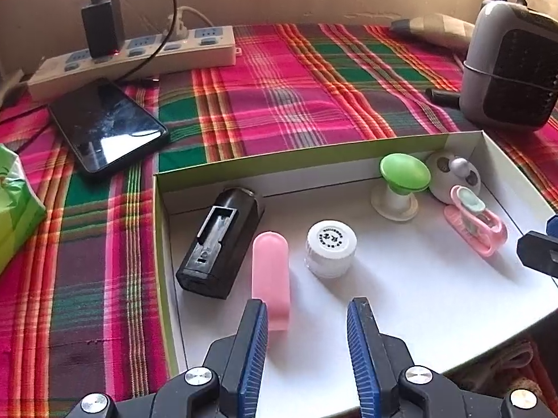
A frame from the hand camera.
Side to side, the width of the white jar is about 26mm.
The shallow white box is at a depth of 179mm.
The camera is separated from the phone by 255mm.
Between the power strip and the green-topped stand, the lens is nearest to the green-topped stand.
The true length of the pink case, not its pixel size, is 50mm.
